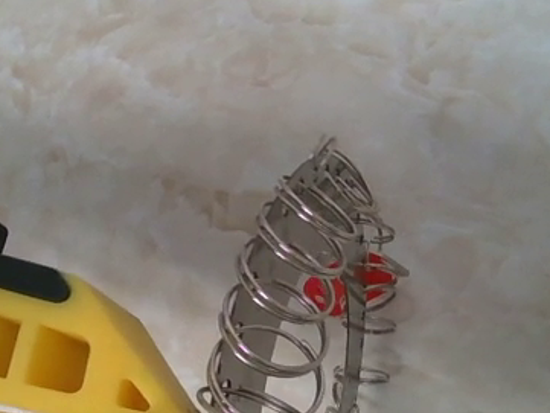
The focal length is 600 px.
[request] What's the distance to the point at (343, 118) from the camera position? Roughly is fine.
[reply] Close to 31 cm.
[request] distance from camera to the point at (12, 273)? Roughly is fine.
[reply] About 10 cm from the camera.
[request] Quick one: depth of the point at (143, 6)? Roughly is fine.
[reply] Roughly 41 cm.
